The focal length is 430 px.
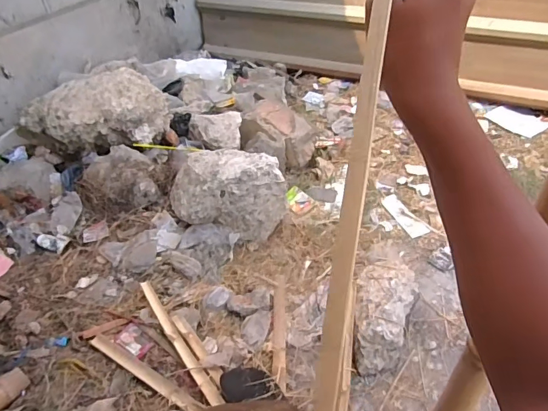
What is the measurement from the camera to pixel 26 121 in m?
1.39

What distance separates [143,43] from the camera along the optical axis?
6.348 ft

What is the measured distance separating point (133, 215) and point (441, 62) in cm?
114.7

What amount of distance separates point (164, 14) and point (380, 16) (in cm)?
197.8

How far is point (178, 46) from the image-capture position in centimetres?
211.7

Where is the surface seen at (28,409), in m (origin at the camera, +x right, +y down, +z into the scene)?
(-0.510, 0.423, 0.887)

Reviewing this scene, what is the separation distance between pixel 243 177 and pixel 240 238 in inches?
7.49

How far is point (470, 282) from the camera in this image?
306mm

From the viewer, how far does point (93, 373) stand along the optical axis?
959 millimetres

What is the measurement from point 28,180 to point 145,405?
83.4 centimetres

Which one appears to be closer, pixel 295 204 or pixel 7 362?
pixel 7 362

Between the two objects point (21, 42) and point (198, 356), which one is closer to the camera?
point (198, 356)

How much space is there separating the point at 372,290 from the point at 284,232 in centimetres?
34.8

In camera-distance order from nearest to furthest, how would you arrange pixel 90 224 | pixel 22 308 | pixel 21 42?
pixel 22 308
pixel 90 224
pixel 21 42

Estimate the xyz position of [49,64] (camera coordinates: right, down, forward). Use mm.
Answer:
(-837, -525, 1593)

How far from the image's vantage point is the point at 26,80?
1.53 meters

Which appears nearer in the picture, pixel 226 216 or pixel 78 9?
pixel 226 216

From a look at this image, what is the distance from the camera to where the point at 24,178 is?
134.4 cm

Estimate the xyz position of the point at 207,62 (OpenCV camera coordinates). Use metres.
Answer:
(-0.302, -0.649, 1.934)

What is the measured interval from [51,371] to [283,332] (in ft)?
1.75

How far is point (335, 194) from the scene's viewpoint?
144.9 cm

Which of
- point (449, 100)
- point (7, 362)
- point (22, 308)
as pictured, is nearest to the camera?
point (449, 100)

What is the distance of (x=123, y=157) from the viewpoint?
136.5 centimetres
